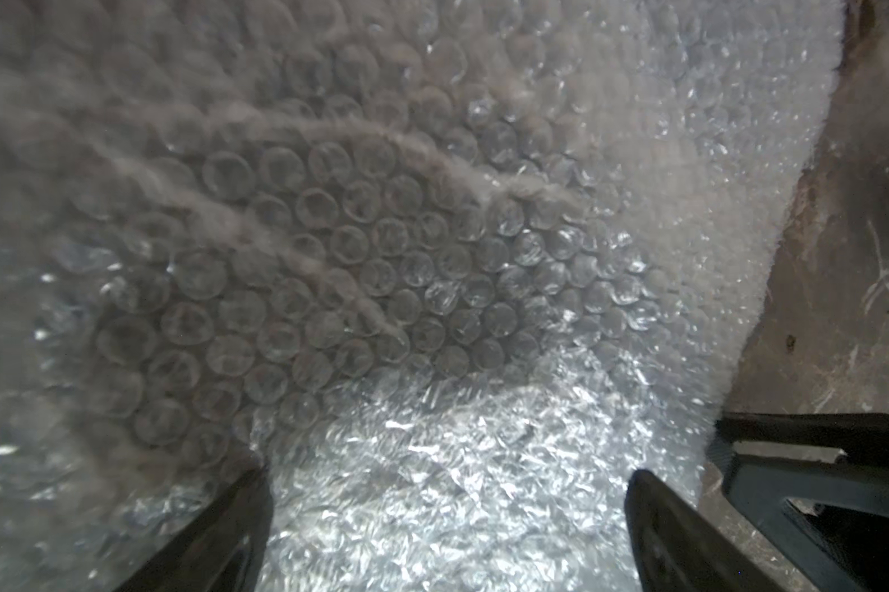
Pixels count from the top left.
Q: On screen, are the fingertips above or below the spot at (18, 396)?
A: below
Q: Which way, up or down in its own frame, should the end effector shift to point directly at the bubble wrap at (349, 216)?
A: up
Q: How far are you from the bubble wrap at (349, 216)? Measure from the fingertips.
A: 7.0 cm
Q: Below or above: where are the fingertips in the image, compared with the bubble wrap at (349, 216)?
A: below
